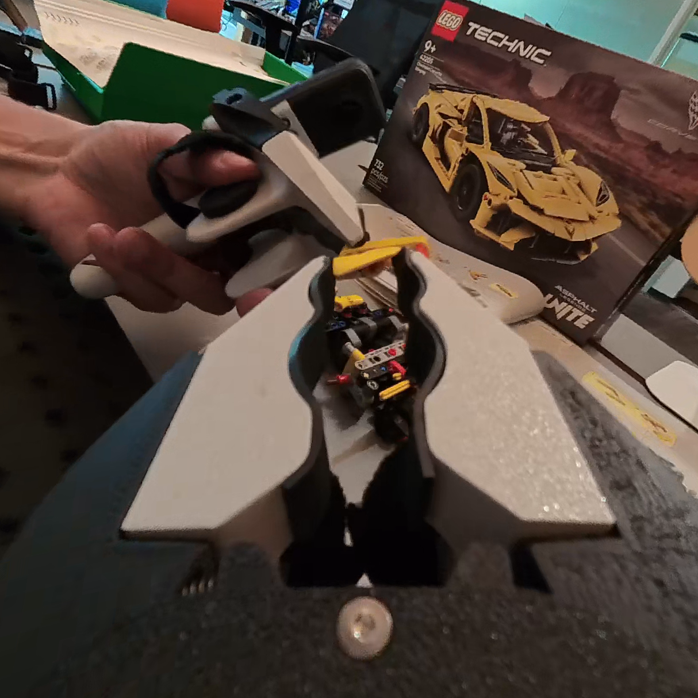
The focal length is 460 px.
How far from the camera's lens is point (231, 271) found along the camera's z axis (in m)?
0.233

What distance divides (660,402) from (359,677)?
50.9 centimetres

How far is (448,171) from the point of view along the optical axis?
22.17 inches

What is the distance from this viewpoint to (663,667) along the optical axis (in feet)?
0.158

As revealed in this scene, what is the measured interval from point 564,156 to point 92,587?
53.5 centimetres

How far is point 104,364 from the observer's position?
8.89 inches

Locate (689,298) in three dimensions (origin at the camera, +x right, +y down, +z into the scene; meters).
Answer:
(2.631, -0.420, 3.414)

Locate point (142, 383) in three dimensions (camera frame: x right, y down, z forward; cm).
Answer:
(-9.8, 1.4, 22.9)

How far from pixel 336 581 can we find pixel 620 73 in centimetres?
50.5

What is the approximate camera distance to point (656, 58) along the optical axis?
315.0cm

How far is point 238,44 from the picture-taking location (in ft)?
2.127

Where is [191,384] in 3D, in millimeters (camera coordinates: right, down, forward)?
(-29, 6, 90)

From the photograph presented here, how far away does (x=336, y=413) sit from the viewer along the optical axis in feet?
0.939

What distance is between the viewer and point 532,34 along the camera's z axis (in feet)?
1.531

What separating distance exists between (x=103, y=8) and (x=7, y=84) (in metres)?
0.153

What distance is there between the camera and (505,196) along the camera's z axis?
517 mm
